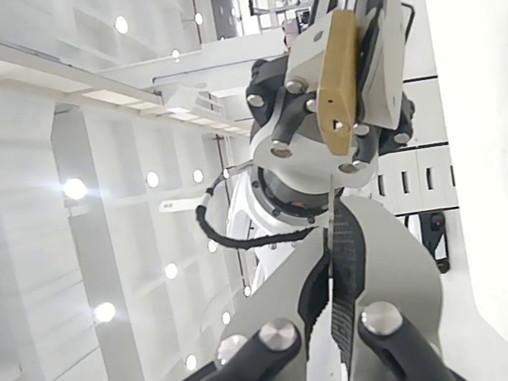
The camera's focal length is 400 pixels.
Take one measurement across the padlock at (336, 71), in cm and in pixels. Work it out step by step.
Actual size: about 6.7 cm
Edge pixels: (336, 154), (337, 10)
Apparent size = sqrt((337 - 336)^2 + (154 - 10)^2) = 144 px
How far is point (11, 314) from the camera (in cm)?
358.0
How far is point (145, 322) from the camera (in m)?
5.380
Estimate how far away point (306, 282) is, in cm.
11.7
